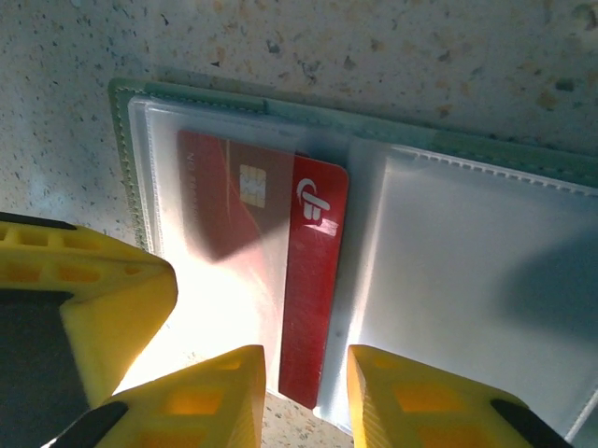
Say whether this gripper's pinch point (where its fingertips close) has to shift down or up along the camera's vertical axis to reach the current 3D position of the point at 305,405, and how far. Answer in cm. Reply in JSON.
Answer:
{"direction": "down", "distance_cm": 2.8}

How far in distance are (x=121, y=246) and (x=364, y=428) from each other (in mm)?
91

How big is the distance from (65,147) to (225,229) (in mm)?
98

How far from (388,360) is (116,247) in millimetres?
89

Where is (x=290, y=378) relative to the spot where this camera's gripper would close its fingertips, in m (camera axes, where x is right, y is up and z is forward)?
(-0.005, -0.017, 0.032)

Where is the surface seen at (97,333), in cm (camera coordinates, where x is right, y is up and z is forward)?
(-5.0, -2.6, 9.0)

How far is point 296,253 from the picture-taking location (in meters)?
0.101

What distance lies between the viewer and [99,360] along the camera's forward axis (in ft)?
0.302

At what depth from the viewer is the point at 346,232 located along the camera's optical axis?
0.093 meters

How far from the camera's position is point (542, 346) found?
0.257 ft

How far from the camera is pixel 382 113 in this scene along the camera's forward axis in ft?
0.275

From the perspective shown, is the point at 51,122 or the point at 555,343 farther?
the point at 51,122

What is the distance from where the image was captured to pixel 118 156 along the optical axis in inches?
5.58

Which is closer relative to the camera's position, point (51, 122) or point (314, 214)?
point (314, 214)

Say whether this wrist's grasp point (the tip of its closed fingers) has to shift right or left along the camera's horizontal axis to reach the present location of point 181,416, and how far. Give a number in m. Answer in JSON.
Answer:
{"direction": "left", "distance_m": 0.021}

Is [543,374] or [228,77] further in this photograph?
[228,77]

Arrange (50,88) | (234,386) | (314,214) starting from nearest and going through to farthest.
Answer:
1. (234,386)
2. (314,214)
3. (50,88)

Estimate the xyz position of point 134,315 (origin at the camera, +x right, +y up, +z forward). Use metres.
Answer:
(-0.046, -0.024, 0.102)

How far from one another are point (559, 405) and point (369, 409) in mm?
48

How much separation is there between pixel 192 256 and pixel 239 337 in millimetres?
35

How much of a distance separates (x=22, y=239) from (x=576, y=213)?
5.47 inches

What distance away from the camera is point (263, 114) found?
0.322 feet

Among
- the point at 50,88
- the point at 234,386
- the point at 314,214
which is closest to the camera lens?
the point at 234,386

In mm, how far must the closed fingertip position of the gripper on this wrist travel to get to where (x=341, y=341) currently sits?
18

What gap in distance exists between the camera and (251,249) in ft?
0.363

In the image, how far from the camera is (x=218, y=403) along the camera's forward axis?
65 mm

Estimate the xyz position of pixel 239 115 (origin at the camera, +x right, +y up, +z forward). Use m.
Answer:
(-0.017, 0.031, 0.100)
